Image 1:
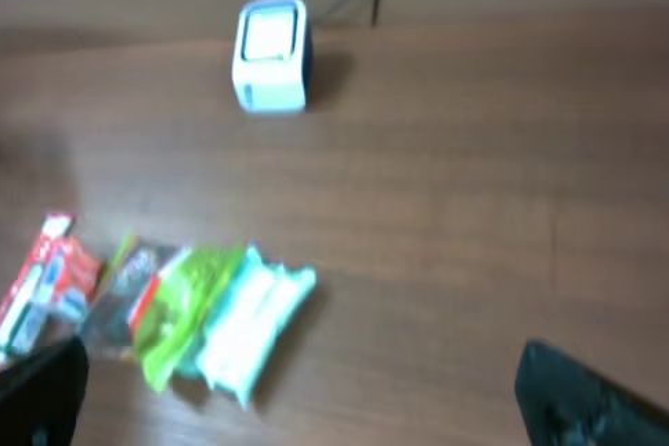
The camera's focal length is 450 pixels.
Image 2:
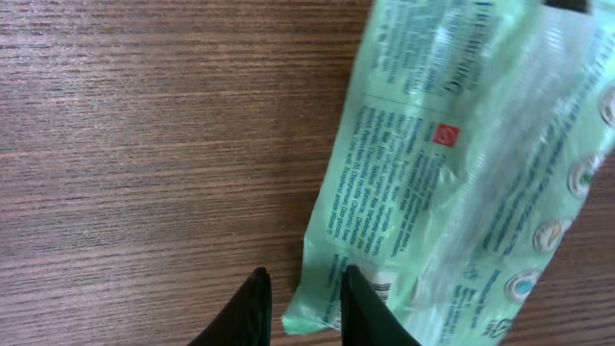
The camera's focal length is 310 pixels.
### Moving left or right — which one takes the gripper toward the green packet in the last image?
Right.

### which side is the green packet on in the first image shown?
Left.

